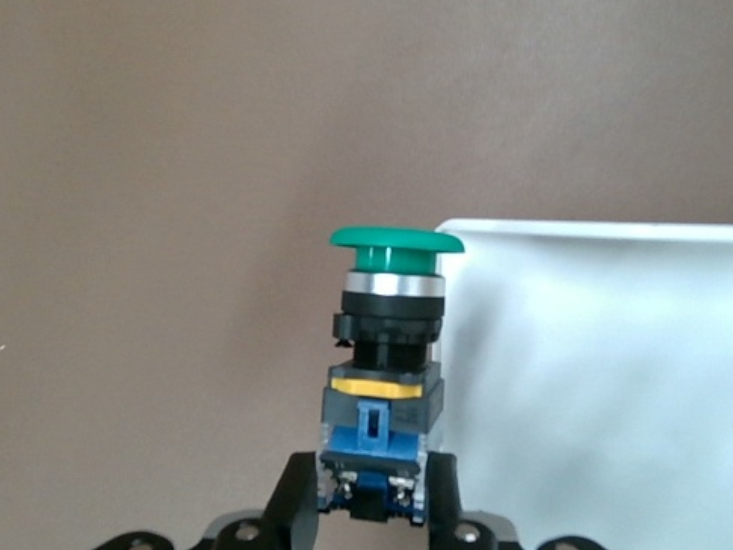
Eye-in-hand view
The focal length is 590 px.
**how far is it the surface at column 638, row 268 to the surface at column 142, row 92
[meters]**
Approximately 0.327m.

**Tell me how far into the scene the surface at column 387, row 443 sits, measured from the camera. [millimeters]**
Approximately 145mm.

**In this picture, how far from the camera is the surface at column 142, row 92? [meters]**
Approximately 0.396m.

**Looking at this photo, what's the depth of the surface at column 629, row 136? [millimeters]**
Approximately 307mm.

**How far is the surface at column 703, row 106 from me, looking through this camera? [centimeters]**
Approximately 29.3cm.

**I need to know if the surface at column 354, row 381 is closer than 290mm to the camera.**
Yes.

